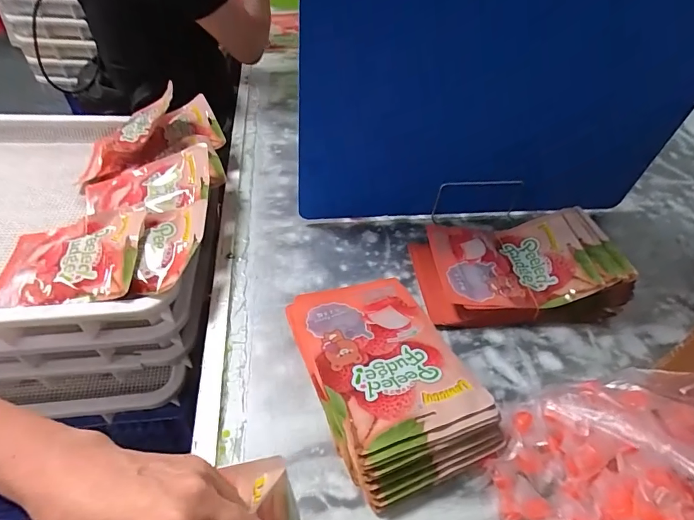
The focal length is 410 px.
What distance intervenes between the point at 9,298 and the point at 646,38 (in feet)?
2.821

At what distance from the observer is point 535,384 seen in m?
0.514

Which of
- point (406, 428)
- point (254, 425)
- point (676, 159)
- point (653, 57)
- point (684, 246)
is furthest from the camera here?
point (676, 159)

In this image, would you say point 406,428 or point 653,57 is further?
point 653,57

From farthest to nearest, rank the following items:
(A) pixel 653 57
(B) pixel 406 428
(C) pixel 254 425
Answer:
(A) pixel 653 57 > (C) pixel 254 425 > (B) pixel 406 428

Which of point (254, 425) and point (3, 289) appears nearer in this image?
point (254, 425)

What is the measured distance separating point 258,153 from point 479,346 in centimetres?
57.4

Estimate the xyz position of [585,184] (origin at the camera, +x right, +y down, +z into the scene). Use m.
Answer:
(0.410, -0.130, 0.714)

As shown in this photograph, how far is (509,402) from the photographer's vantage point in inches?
19.19

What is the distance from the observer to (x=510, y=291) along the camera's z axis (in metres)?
0.569

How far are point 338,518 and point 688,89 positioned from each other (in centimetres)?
71.0

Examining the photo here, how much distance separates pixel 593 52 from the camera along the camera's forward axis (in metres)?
0.476

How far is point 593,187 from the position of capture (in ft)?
2.373

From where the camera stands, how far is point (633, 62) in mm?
510

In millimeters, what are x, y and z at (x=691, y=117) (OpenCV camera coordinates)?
(885, -365, 1063)

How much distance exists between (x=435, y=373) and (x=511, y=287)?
7.71 inches

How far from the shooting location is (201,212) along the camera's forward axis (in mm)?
580

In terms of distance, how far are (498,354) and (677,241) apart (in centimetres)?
45.4

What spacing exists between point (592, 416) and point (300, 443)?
11.66 inches

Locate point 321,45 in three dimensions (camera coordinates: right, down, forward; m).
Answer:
(-0.030, -0.250, 0.482)

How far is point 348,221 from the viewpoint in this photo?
0.709m

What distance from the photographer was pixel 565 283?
0.567 metres

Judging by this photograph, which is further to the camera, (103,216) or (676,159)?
(676,159)
